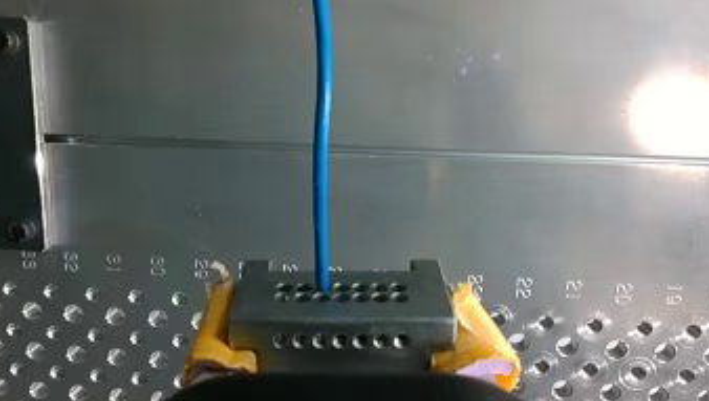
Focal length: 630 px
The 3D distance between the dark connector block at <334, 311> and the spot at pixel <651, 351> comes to 7.9 inches.
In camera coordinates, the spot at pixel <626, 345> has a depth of 10.6 inches.
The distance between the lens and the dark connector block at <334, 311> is 4.7 inches.
